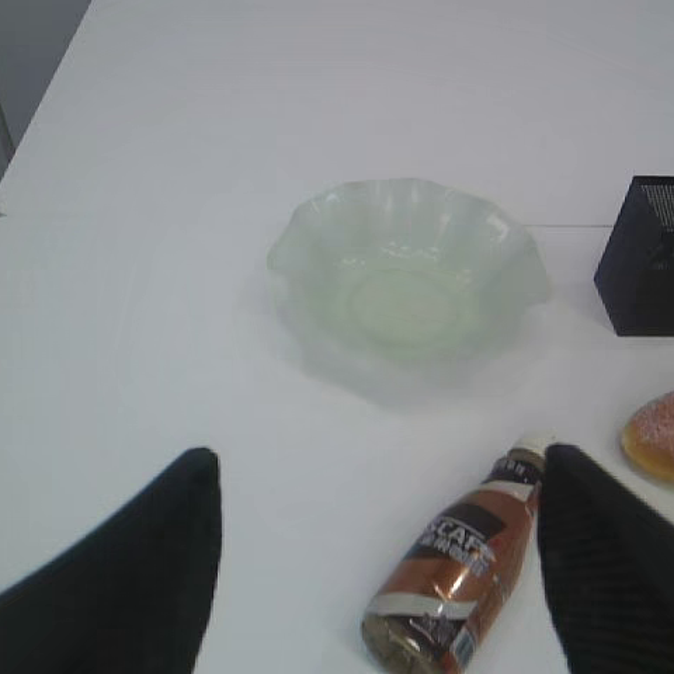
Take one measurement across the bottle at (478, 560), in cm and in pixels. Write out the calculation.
Real span ≈ 5.5 cm
Endpoints: (425, 528), (514, 583)
Span in the image = √((514 − 425)² + (583 − 528)²) = 105 px
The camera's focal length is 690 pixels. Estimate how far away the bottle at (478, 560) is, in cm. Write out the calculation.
Depth = focal length × real span / span in the image = 690 × 5.5 / 105 = 36.1 cm
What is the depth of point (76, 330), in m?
0.529
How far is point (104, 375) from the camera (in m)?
0.502
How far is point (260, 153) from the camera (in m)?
0.707
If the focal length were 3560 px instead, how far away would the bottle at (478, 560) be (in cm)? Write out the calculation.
Depth = focal length × real span / span in the image = 3560 × 5.5 / 105 = 186.5 cm
